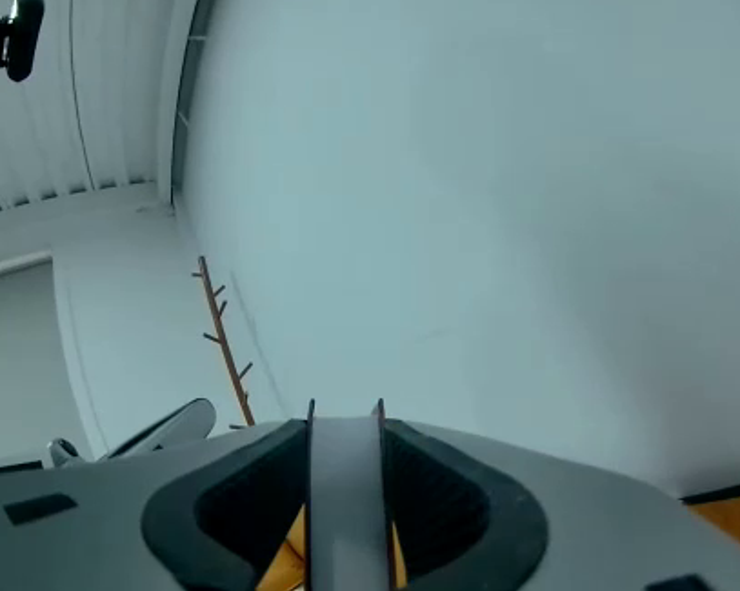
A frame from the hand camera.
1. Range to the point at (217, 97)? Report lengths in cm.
Around 99 centimetres.
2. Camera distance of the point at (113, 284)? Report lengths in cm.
Around 147 centimetres.
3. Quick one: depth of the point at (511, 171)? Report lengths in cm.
Around 34 centimetres.
